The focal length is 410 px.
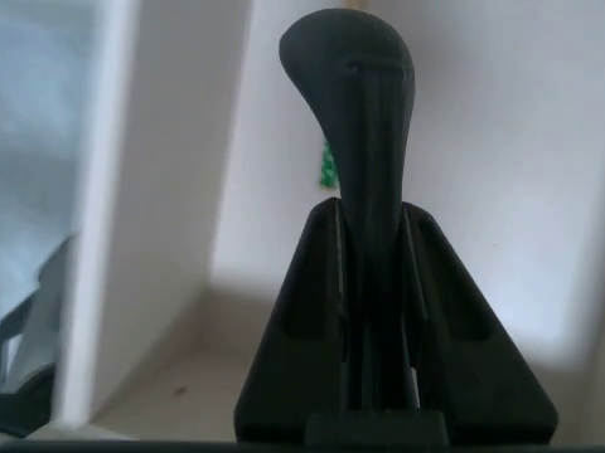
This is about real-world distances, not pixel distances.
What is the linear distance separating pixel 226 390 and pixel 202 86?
0.228 metres

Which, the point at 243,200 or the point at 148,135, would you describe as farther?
the point at 243,200

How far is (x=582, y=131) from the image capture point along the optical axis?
11.83 inches

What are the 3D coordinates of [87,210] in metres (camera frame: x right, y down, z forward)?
(-0.121, -0.009, 0.246)

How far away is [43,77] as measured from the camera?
817 millimetres

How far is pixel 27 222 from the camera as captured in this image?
87.3 centimetres

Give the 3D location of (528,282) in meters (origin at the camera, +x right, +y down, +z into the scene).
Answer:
(0.183, 0.046, 0.320)

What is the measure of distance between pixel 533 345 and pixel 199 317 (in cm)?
29.0

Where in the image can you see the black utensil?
[348,76]

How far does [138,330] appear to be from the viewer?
0.991ft

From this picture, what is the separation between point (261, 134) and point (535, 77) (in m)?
0.222

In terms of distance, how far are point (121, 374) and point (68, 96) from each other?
0.690 m

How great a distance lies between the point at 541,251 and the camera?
317mm

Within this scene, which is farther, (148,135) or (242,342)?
(242,342)

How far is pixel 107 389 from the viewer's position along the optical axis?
283 millimetres

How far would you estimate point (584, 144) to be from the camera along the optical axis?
30.1 centimetres

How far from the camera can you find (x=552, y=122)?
306 millimetres
